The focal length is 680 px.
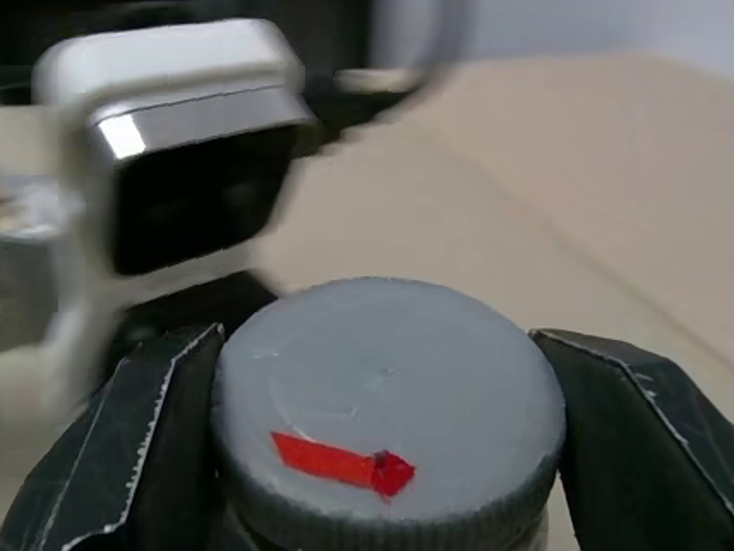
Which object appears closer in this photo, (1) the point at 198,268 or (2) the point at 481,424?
(2) the point at 481,424

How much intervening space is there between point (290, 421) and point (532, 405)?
1.20 inches

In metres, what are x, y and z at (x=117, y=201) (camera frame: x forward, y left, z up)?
(0.122, 0.046, 0.014)

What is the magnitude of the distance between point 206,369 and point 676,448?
5.5cm

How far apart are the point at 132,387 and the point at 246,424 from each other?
0.015 metres

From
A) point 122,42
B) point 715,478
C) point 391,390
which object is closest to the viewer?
point 715,478

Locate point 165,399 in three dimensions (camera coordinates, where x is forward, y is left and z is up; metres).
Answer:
(0.073, 0.022, -0.014)

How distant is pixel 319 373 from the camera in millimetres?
90

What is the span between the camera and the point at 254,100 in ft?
0.414

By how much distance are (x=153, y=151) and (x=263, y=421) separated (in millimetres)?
56

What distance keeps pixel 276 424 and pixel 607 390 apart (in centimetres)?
3.9

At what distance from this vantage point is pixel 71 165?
123 millimetres

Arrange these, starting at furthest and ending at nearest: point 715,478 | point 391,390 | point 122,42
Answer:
point 122,42
point 391,390
point 715,478

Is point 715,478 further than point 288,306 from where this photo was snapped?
No

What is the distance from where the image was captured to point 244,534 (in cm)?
8.2

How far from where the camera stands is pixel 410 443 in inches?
3.17

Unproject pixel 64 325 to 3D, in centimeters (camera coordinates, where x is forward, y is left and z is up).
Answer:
(14.8, 6.8, -1.1)

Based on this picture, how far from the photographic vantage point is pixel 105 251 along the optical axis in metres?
0.133

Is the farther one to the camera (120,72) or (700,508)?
(120,72)

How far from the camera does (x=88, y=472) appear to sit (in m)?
0.062

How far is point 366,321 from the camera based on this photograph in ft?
0.329

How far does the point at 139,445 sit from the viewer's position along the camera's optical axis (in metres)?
0.065
